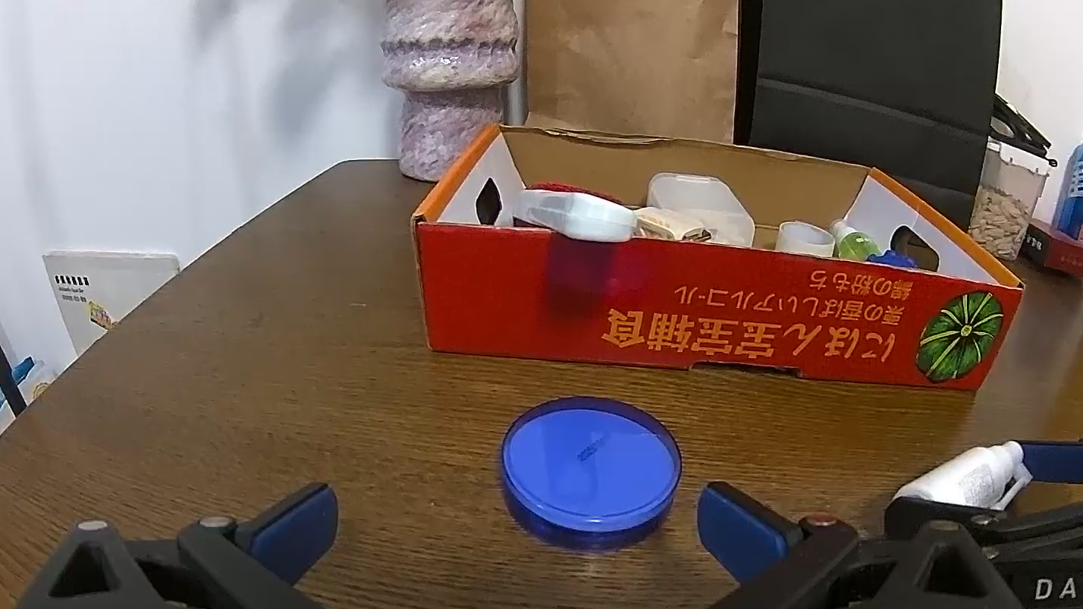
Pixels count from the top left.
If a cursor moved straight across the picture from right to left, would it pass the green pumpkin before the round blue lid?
yes

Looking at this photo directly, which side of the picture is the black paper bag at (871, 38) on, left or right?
right

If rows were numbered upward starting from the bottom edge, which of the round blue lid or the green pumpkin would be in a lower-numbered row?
the round blue lid

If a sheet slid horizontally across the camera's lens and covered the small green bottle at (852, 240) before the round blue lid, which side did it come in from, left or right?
right

